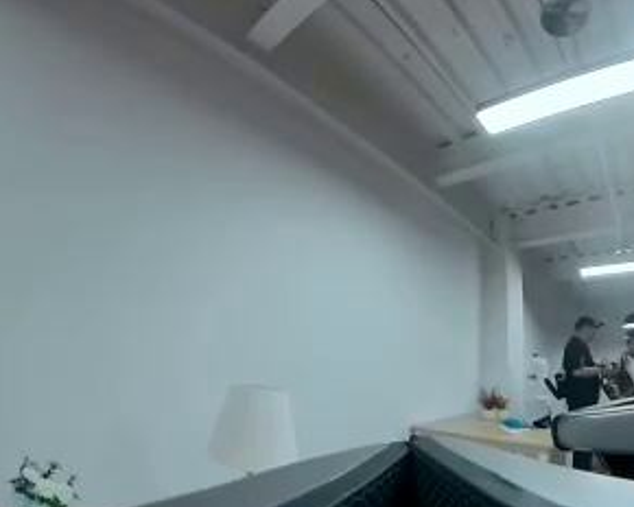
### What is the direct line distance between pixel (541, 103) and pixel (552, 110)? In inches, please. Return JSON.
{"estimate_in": 2.2}

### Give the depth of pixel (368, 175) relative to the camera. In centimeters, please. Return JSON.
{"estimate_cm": 177.4}

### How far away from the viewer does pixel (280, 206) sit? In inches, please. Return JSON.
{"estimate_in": 56.1}

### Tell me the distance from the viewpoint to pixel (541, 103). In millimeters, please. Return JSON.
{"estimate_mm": 929}

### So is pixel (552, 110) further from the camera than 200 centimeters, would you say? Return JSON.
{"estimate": false}

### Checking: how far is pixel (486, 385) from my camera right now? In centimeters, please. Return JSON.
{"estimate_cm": 218.8}

